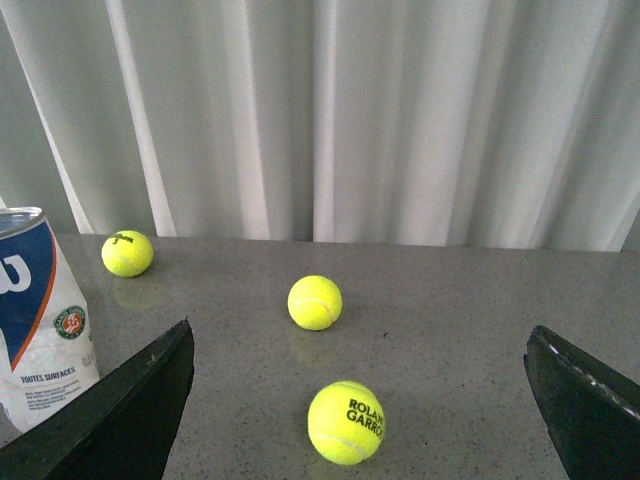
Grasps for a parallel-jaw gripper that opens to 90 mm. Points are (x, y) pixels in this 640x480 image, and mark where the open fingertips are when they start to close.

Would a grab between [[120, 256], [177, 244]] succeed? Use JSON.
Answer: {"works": false, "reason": "finger_hits_object"}

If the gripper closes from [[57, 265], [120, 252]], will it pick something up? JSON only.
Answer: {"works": false, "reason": "finger_hits_object"}

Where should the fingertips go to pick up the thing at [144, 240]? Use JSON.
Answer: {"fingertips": [[97, 258], [156, 251]]}

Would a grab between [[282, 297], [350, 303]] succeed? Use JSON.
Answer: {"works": true}

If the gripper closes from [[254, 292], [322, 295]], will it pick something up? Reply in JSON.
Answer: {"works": false, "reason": "finger_hits_object"}

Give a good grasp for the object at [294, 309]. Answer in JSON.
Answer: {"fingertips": [[281, 303], [348, 306]]}

